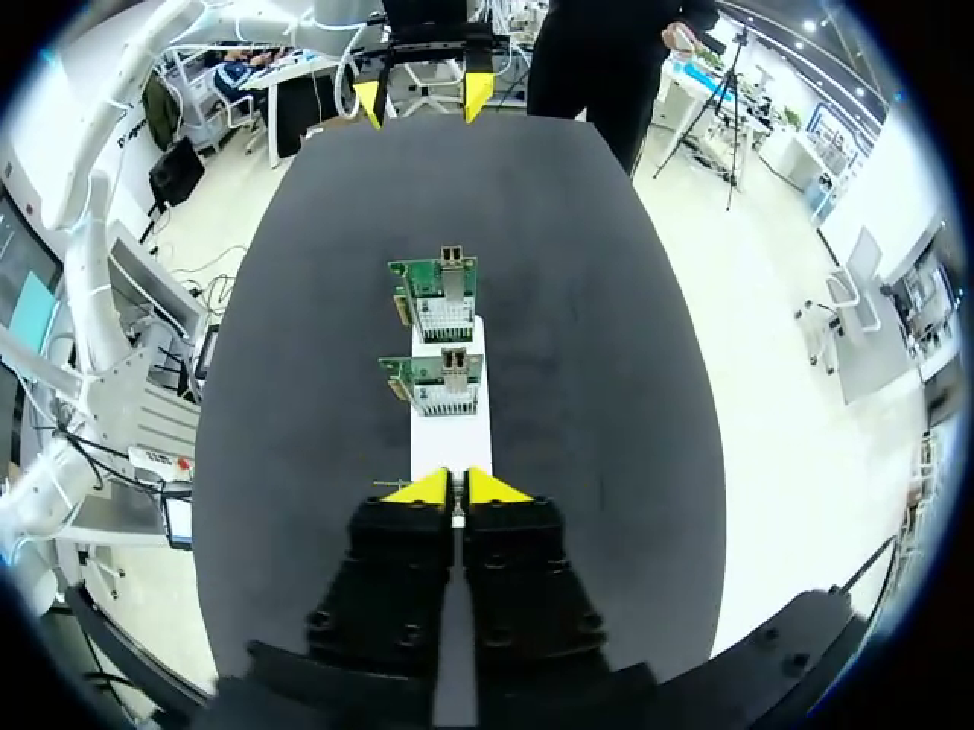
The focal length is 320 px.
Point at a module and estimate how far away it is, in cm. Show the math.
Location: (434, 297)
Edge pixels: (395, 298), (475, 293)
Apparent size = sqrt((475 - 395)**2 + (298 - 293)**2) = 80 px
True size ~ 6.7 cm
Depth = focal length * true size / apparent size = 320 * 6.7 / 80 = 26.8 cm
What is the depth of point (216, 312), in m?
1.294
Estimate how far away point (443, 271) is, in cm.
22.4
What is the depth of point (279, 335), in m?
0.367
